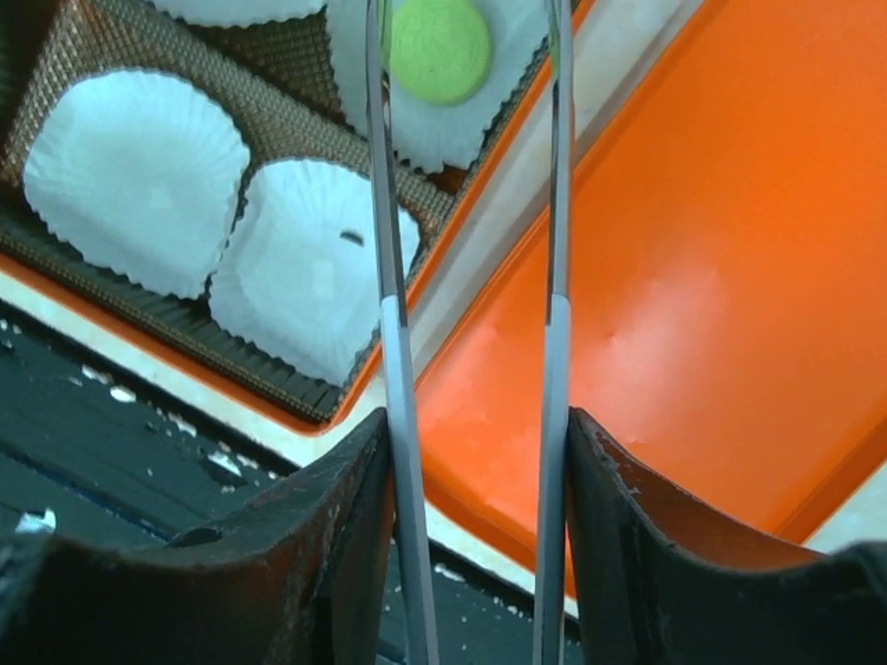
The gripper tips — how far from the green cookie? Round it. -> 7in
